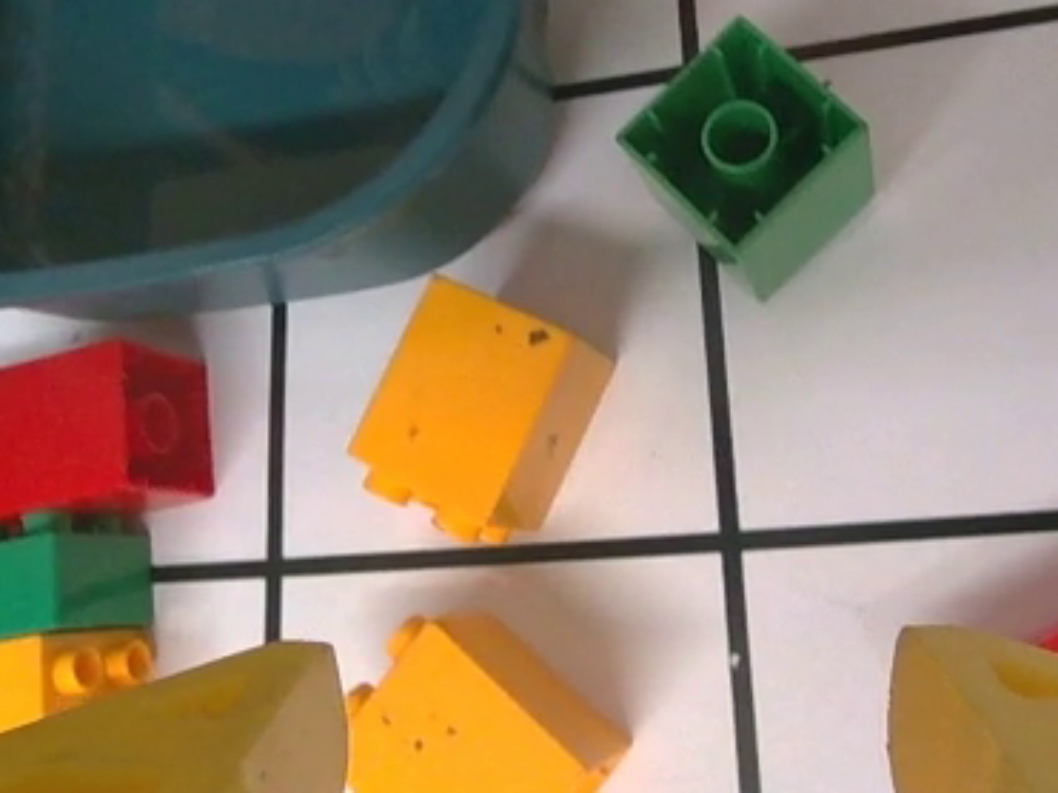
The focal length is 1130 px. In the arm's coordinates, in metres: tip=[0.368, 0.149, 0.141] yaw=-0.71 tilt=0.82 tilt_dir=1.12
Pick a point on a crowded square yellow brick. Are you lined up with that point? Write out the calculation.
Crowded square yellow brick: at (480, 717)
Where the gripper would land, going straight down: (794, 667)
Offset right in the picture ≈ -0.050 m
Offset up in the picture ≈ -0.006 m
Picture right, in the arm's axes = (cos(yaw), sin(yaw)) = (cos(-0.71), sin(-0.71)) = (0.758, -0.652)
Picture up, in the arm's axes = (-sin(yaw), cos(yaw)) = (0.652, 0.758)
Move = offset right × picture right + offset up × picture up = -0.050 × (0.758, -0.652) + (-0.006) × (0.652, 0.758) = (-0.042, 0.028) m
Goal = tip + move = (0.368, 0.149) + (-0.042, 0.028) = (0.326, 0.177) m
Length of the move = √((-0.042)² + 0.028²) = 0.050 m
Lined up (within 0.02 m)? 0.050 ≥ 0.02, so no
